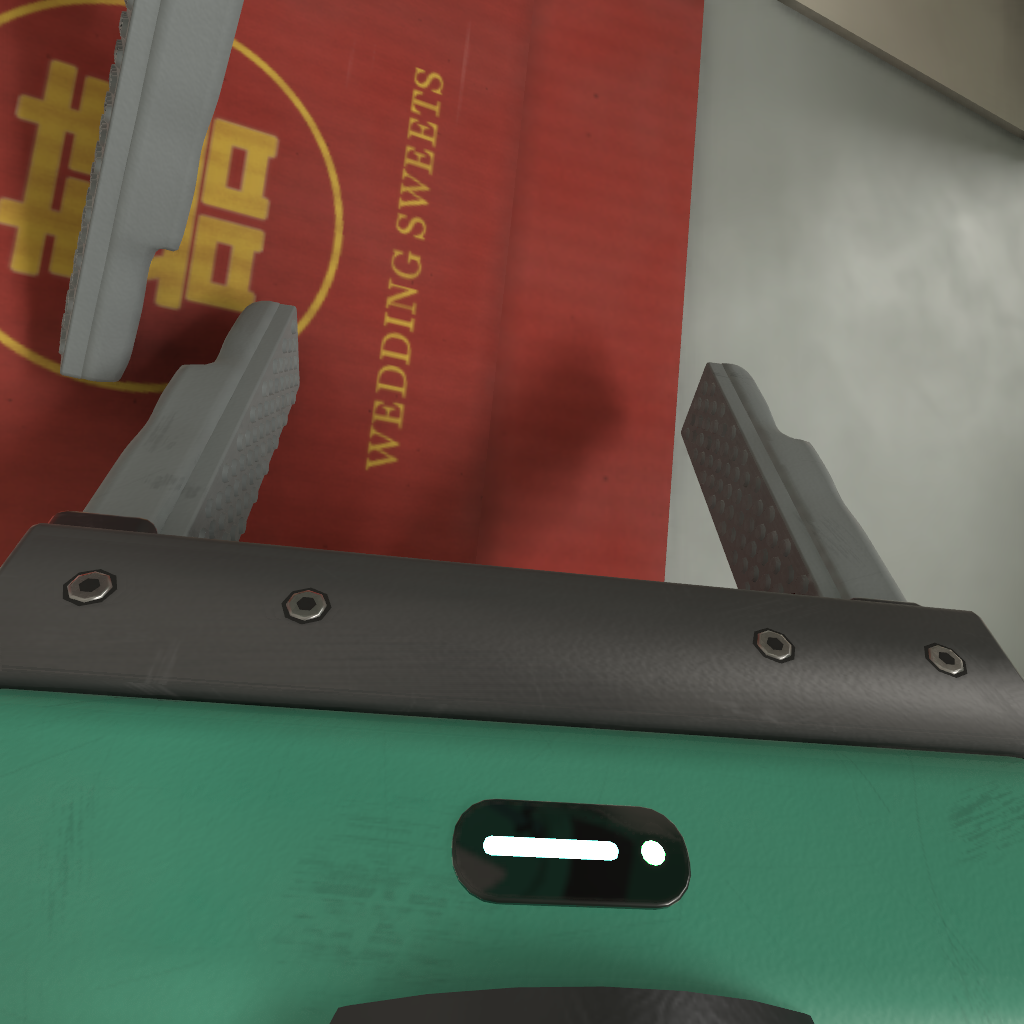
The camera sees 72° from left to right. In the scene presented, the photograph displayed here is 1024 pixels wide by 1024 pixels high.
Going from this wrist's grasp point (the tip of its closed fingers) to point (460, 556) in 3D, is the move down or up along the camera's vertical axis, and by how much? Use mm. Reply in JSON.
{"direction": "down", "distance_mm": 43}

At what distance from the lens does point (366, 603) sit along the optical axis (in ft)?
0.241

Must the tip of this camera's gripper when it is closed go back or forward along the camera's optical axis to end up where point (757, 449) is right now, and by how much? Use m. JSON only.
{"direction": "back", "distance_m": 0.027}

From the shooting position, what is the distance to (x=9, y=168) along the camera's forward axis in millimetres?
146

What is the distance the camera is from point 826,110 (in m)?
0.238

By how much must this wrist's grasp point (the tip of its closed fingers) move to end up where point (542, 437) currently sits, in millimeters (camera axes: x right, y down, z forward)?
(10, 12, 23)

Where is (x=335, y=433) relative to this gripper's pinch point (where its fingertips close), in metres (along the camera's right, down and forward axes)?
(-0.039, 0.013, 0.005)

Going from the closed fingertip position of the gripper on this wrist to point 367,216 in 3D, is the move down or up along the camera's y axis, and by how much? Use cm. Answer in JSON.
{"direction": "up", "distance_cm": 4.1}

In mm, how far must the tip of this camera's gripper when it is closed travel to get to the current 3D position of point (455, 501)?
35

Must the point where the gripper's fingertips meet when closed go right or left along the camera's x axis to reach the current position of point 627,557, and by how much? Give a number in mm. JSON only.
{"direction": "right", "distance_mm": 33}

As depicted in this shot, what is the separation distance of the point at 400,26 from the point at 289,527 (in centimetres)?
13.1

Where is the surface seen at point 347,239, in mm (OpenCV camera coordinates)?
(-40, -66, 172)

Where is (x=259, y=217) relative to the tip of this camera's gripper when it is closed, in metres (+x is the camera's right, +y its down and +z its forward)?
(-0.056, -0.037, 0.003)

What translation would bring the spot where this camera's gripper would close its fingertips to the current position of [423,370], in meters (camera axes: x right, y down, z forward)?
(-0.020, -0.003, 0.014)

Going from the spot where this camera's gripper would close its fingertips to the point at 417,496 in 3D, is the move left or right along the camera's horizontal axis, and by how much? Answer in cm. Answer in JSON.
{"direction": "left", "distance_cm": 2.1}

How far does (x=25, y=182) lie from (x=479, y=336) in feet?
0.334

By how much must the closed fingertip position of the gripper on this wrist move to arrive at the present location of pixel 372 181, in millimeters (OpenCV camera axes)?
(-32, -50, 13)

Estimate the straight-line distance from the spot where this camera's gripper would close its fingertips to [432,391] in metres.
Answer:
0.023

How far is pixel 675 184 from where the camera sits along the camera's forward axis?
20.3cm

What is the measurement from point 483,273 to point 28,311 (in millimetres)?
102
